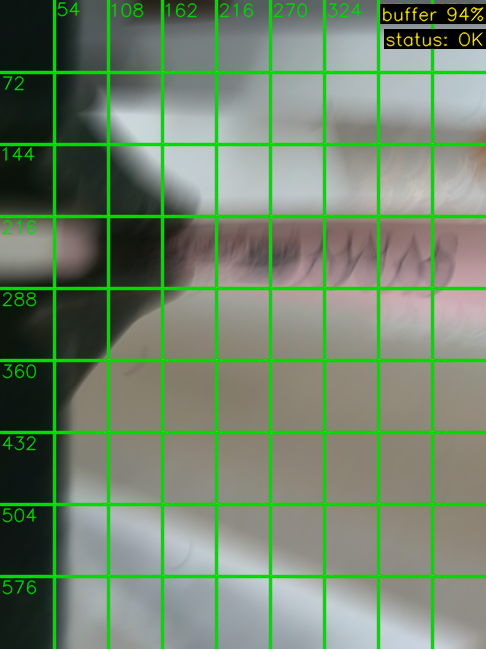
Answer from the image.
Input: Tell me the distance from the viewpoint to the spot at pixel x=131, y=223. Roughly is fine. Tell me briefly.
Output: Its depth is about 106 millimetres.
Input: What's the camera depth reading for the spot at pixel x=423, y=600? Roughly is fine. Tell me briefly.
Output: Looks like 143 millimetres.
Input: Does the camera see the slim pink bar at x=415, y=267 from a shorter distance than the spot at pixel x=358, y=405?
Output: yes
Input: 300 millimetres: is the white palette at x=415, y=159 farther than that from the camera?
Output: no
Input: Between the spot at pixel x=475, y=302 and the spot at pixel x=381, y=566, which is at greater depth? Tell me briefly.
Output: The spot at pixel x=381, y=566, I'd say.
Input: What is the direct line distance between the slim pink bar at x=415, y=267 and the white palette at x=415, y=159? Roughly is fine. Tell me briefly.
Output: Somewhere around 66 millimetres.
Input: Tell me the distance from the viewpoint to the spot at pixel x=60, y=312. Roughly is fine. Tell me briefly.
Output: Roughly 73 millimetres.
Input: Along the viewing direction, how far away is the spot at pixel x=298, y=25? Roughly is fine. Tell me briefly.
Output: Depth: 84 millimetres.
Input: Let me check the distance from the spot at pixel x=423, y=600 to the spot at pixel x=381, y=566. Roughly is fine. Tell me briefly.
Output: It comes to 12 millimetres.
